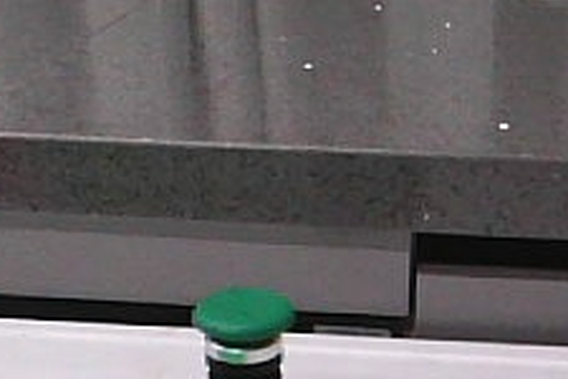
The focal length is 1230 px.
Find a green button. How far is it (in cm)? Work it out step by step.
Location: (241, 314)
Opposite edges: (195, 317), (294, 317)
Span in pixels = 294 − 195 = 99 px
Actual span ≈ 3.6 cm
Distance from the camera = focal length × actual span ÷ span in pixels = 1230 × 3.6 ÷ 99 = 44.7 cm
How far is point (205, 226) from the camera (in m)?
0.602
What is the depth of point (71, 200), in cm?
60.1
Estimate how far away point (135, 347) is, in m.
0.606
